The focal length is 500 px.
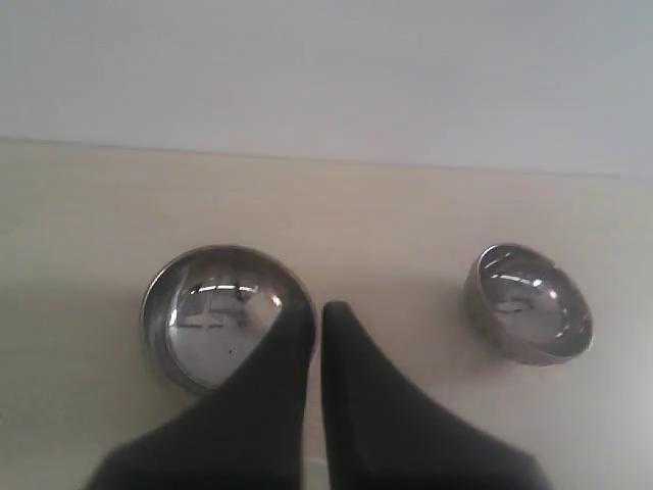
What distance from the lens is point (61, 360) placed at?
1.286ft

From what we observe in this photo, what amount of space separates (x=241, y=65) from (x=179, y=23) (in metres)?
0.072

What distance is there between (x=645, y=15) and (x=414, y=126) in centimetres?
27.2

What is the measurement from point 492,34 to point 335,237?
0.273 meters

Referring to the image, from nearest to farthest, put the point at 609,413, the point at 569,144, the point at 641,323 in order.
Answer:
1. the point at 609,413
2. the point at 641,323
3. the point at 569,144

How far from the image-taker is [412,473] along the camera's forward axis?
52 mm

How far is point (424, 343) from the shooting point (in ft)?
1.697

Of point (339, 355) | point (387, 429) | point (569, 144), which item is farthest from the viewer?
point (569, 144)

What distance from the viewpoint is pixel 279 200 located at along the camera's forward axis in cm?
57.8

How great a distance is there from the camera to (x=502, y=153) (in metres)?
0.728

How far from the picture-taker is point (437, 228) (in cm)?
64.2

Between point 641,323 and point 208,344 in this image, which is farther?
point 641,323

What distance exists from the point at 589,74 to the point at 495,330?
347 millimetres

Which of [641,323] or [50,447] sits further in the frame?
[641,323]

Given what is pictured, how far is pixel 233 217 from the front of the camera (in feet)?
1.766

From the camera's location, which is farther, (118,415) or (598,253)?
(598,253)

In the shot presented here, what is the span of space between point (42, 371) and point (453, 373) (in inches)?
14.38

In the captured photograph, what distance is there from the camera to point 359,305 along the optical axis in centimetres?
52.1

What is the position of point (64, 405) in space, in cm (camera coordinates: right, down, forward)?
(-19.1, 13.5, 37.3)

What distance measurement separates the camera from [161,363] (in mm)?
363

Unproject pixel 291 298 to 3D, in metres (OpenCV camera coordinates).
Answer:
(-0.029, 0.066, 0.433)

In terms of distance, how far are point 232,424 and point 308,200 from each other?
0.532m

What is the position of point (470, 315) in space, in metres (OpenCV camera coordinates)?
(0.163, 0.104, 0.563)
